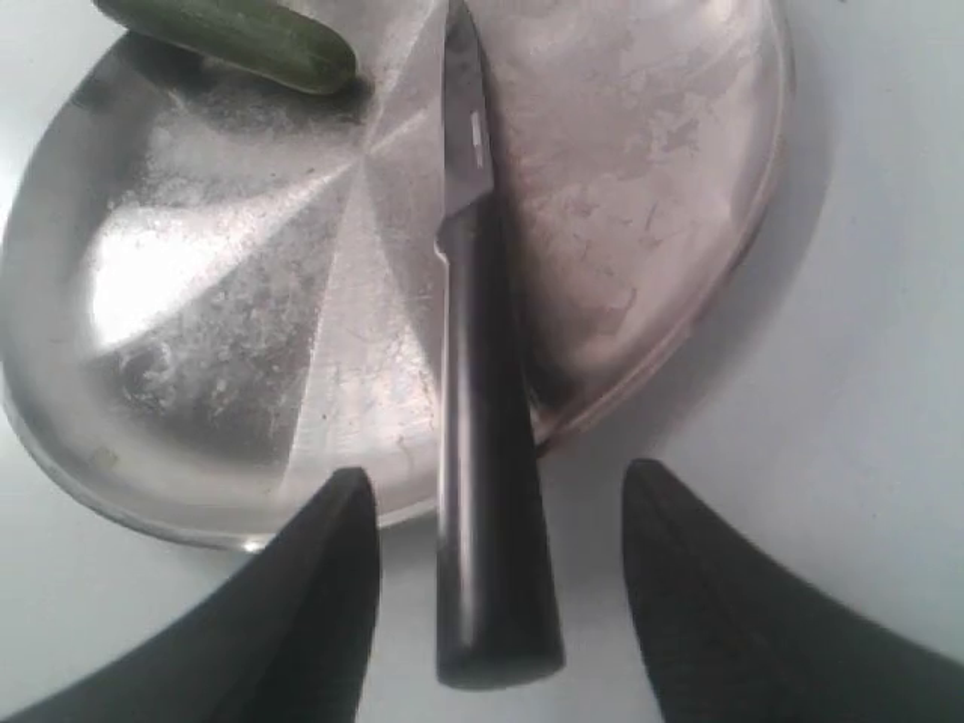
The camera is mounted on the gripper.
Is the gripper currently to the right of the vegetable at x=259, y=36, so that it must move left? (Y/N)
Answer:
Y
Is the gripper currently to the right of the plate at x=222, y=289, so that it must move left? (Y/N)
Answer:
Y
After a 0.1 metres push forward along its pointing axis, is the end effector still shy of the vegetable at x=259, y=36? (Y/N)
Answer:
Y
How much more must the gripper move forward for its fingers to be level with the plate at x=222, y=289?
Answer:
13.5 centimetres
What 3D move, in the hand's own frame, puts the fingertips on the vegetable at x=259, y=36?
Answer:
left by 8.2 centimetres, then up by 7.8 centimetres, then forward by 20.2 centimetres
